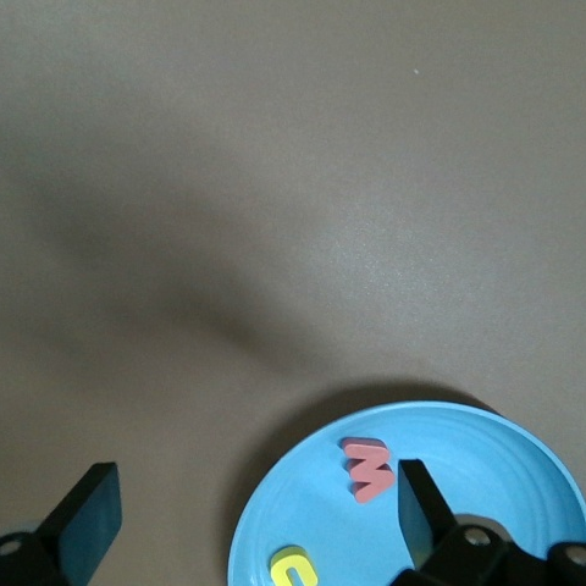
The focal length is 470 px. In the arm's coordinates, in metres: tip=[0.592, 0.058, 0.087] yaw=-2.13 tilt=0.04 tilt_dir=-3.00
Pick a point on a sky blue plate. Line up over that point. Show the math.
Sky blue plate: pixel (492, 470)
Where the gripper would land: (264, 381)
Error right in the picture ≈ 0.126 m
Error up in the picture ≈ -0.052 m
Picture right, in the arm's axes = (cos(yaw), sin(yaw)) = (cos(-2.13), sin(-2.13)) = (-0.531, -0.848)
Picture up, in the arm's axes = (-sin(yaw), cos(yaw)) = (0.848, -0.531)
Move = error right × picture right + error up × picture up = 0.126 × (-0.531, -0.848) + (-0.052) × (0.848, -0.531) = (-0.111, -0.079) m
Target = tip + move = (0.592, 0.058) + (-0.111, -0.079) = (0.481, -0.021) m
Distance to move = √((-0.111)² + (-0.079)²) = 0.136 m
Lined up to begin with (within 0.02 m)? 0.136 ≥ 0.02, so no
